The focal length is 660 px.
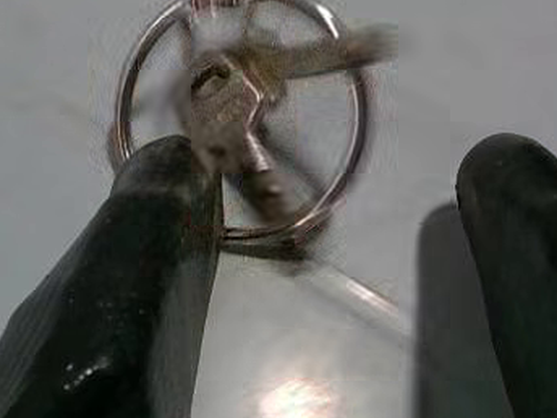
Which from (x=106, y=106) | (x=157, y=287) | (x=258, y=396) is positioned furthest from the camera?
(x=106, y=106)

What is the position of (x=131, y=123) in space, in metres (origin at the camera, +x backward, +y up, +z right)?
(-0.119, 0.016, -0.027)

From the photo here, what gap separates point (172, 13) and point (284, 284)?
62mm

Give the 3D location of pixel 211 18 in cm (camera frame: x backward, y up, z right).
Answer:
(-13.2, 3.9, -1.4)

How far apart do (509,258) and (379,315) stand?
33 millimetres

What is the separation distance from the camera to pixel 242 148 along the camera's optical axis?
0.353 ft

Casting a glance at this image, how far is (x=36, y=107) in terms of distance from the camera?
12.0 centimetres

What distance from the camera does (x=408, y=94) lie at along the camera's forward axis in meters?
0.124

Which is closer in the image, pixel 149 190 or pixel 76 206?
pixel 149 190

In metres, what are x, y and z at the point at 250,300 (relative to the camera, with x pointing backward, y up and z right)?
(-0.106, -0.014, -0.004)

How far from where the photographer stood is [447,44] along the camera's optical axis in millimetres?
131

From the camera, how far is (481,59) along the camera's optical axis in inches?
5.13

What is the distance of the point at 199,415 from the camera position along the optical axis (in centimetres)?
9.8

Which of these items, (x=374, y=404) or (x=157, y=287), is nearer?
(x=157, y=287)

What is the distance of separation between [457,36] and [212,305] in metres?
0.075

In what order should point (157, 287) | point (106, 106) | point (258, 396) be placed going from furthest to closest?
point (106, 106) > point (258, 396) > point (157, 287)

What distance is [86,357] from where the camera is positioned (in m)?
0.060

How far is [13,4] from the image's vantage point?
0.130 meters

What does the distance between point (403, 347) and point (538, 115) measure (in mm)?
54

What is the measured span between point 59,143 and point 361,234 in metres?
0.056

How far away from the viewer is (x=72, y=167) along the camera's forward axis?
115 millimetres

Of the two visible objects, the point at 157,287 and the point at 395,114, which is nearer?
the point at 157,287

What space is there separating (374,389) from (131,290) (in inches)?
1.94
